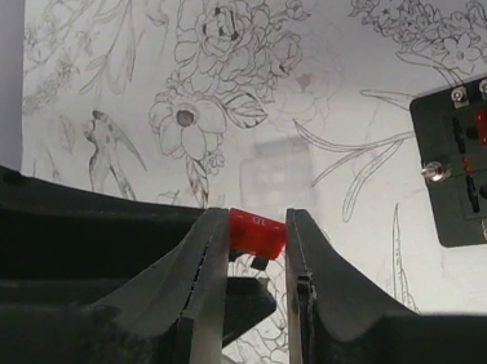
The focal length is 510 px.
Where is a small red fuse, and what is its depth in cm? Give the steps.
Pixel: (259, 231)
Edges: (249, 255), (260, 216)
Apparent span = √((260 - 249)² + (255 - 216)²) = 41 px
Actual span ≈ 1.2 cm
Depth = focal length · actual span / apparent span = 510 · 1.2 / 41 = 14.9 cm
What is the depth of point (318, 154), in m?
0.340
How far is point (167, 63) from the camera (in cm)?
44.4
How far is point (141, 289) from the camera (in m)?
0.085
